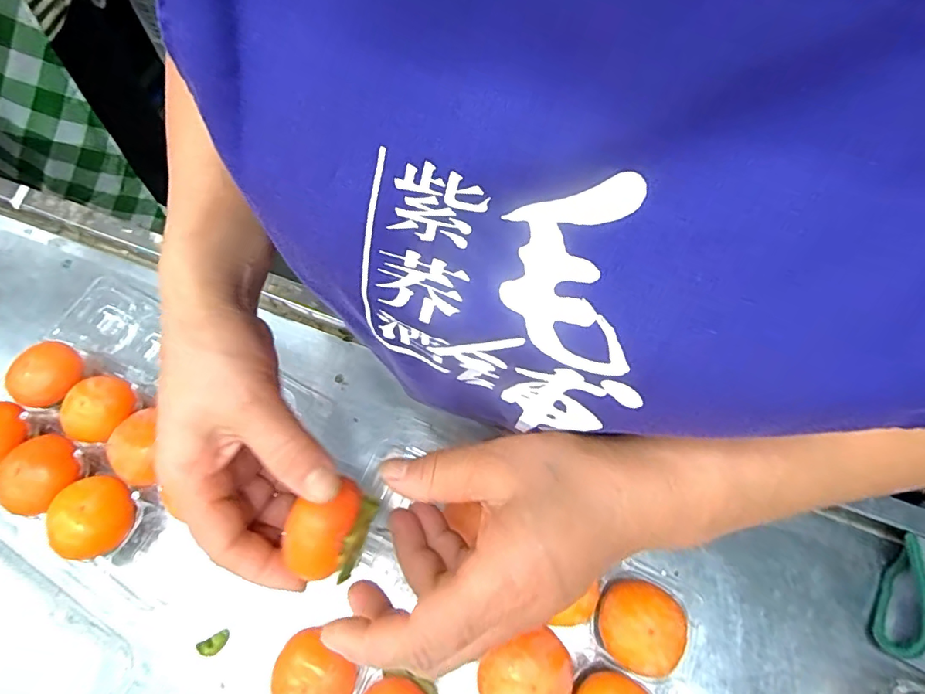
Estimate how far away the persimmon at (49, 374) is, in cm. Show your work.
Edges: (5, 374), (84, 374)
True size ≈ 6.1 cm
Apparent size = 84 − 5 = 79 px
Focal length ≈ 520 px
Depth = focal length × true size / apparent size = 520 × 6.1 / 79 = 40.2 cm
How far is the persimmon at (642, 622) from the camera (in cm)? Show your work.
Edges: (641, 579), (641, 676)
True size ≈ 5.8 cm
Apparent size = 676 − 579 = 97 px
Depth = focal length × true size / apparent size = 520 × 5.8 / 97 = 31.1 cm
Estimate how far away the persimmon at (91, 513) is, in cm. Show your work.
Edges: (45, 518), (136, 518)
True size ≈ 6.1 cm
Apparent size = 136 − 45 = 91 px
Depth = focal length × true size / apparent size = 520 × 6.1 / 91 = 34.9 cm
